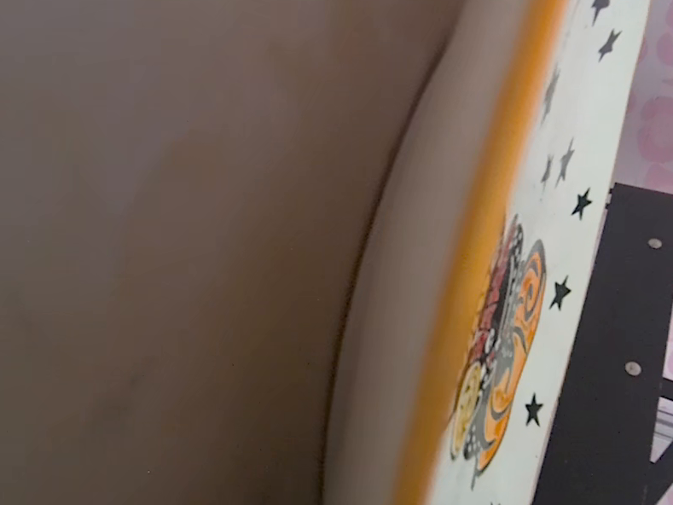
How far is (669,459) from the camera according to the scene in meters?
0.277

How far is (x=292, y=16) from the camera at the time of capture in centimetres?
5.4

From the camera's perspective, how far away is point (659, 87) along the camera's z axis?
493 mm

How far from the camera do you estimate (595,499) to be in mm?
260

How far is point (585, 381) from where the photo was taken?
0.985ft

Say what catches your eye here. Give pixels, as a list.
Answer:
- plate (509, 287)
